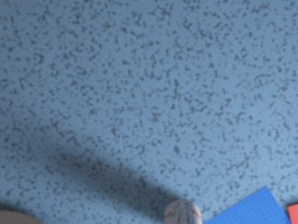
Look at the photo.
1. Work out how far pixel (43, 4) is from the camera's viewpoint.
About 23.3 in.
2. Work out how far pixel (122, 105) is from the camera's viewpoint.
About 24.2 in.
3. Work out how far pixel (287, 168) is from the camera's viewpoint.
About 24.3 in.
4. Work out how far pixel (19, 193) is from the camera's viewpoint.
About 25.7 in.
